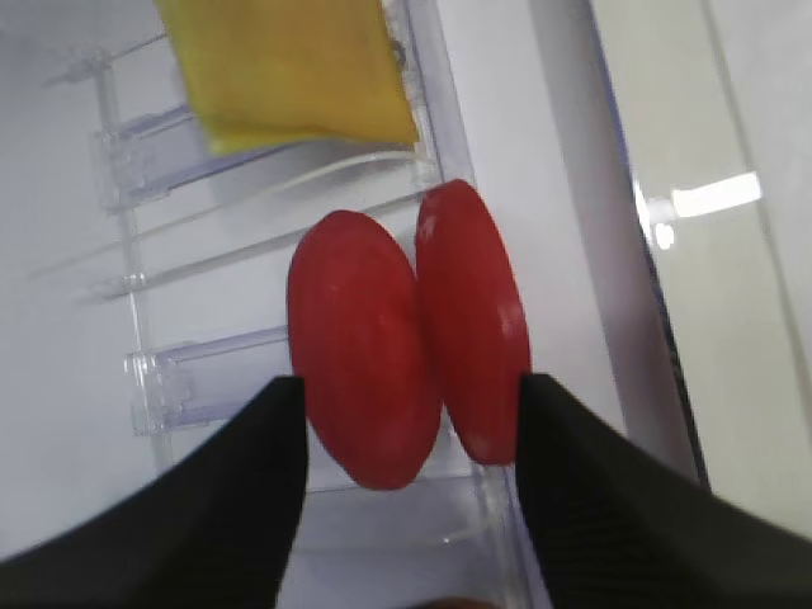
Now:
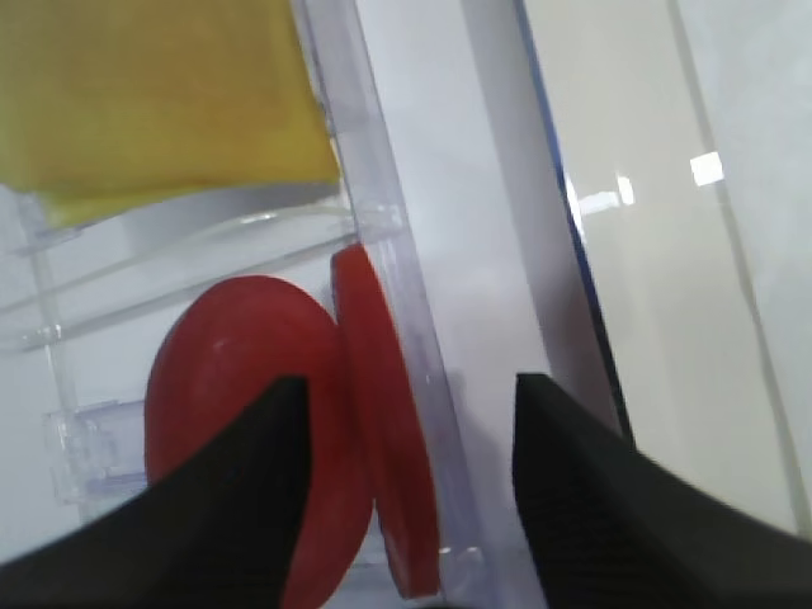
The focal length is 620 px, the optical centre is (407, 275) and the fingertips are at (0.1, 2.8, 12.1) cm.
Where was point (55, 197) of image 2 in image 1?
[214, 126]
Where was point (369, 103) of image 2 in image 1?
[445, 80]
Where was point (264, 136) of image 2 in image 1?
[363, 96]
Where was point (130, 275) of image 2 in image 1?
[216, 229]
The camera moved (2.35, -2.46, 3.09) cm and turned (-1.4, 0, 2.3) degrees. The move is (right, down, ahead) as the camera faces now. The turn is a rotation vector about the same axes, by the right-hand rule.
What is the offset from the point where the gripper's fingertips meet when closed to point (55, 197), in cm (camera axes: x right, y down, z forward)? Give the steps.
In image 1: (214, 126)
Lens distortion: small
Without the rotation = (214, 126) rotated by (1.4, 0, -2.3) degrees = (207, 118)
Disparity in x = 207 − 55 = 152 px
Pixels from centre = 207 − 407 = -200 px
Depth = (focal length × move right − pixels from centre × move ahead) / disparity = (620 × 2.35 − (-200) × 3.09) / 152 = (1457 − (-618)) / 152 = 2075 / 152 = 13.7 cm
Right of the camera = (x − centre x) × depth / focal length = (55 − 407) × 13.7 / 620 = -7.8 cm
Down from the camera = (y − centre y) × depth / focal length = (197 − 275) × 13.7 / 620 = -1.7 cm
From the fingertips = (right, down, depth) − fingertips = (-7.8, -1.7, 13.7) − (0.1, 2.8, 12.1) = (-7.9, -4.5, 1.6) cm
Between the fingers? no
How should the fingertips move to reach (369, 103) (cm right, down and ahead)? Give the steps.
In image 1: (445, 80)
Lens distortion: small
Without the rotation = (445, 80) rotated by (1.4, 0, -2.3) degrees = (437, 62)
Disparity in x = 437 − 369 = 68 px
Pixels from centre = 437 − 407 = 30 px
Depth = (focal length × move right − pixels from centre × move ahead) / disparity = (620 × 2.35 − 30 × 3.09) / 68 = (1457 − 92.7) / 68 = 1364.3 / 68 = 20.1 cm
Right of the camera = (x − centre x) × depth / focal length = (369 − 407) × 20.1 / 620 = -1.2 cm
Down from the camera = (y − centre y) × depth / focal length = (103 − 275) × 20.1 / 620 = -5.6 cm
From the fingertips = (right, down, depth) − fingertips = (-1.2, -5.6, 20.1) − (0.1, 2.8, 12.1) = (-1.3, -8.4, 8.0) cm
Between the fingers? no
